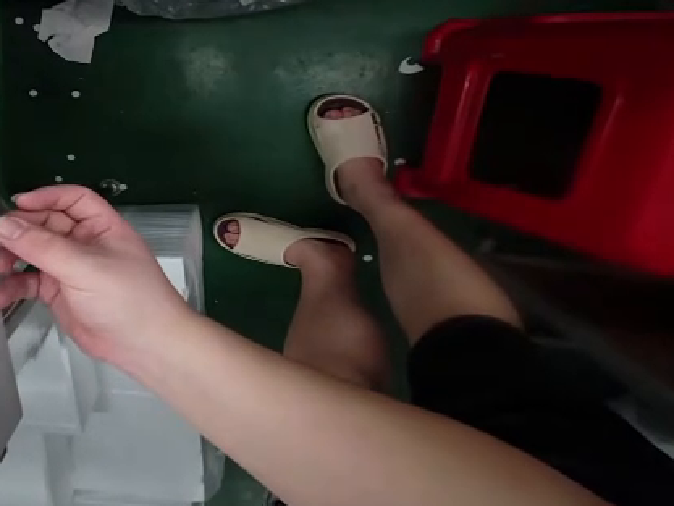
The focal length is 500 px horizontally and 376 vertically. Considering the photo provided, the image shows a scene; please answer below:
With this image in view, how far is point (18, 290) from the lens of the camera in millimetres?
261

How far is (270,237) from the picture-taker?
1.029 meters

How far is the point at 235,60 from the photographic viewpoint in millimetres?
879

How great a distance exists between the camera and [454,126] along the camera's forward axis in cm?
88.2

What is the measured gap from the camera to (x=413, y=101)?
984mm

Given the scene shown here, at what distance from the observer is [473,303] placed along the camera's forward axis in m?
0.749

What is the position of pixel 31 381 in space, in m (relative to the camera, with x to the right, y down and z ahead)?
(-0.481, 0.293, 0.756)

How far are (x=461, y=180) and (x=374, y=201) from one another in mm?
127

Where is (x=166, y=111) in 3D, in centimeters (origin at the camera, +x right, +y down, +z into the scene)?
(-30.6, -35.9, 89.8)

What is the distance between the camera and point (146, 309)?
0.820 feet

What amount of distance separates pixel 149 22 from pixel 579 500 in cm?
93.9

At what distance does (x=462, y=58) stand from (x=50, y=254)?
0.807m

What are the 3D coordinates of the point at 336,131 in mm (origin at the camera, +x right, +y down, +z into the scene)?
(2, -283, 923)

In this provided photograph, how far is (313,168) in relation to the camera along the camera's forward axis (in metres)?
1.024

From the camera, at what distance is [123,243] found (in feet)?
0.877

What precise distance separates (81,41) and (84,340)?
830mm
